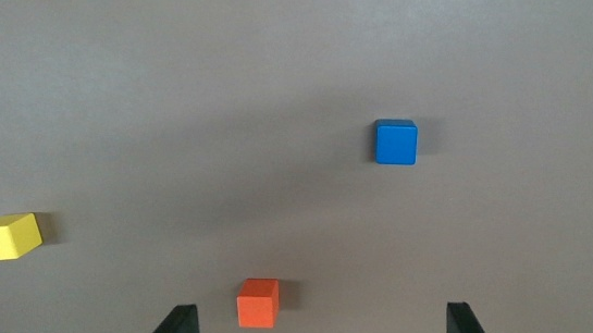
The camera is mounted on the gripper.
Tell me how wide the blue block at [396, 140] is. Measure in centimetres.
Maybe 5.4 centimetres.
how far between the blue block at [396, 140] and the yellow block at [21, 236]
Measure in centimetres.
I'd say 54.0 centimetres.
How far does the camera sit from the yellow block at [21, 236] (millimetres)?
About 586 millimetres from the camera.
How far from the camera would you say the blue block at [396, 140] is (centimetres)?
Looks like 52.2 centimetres.
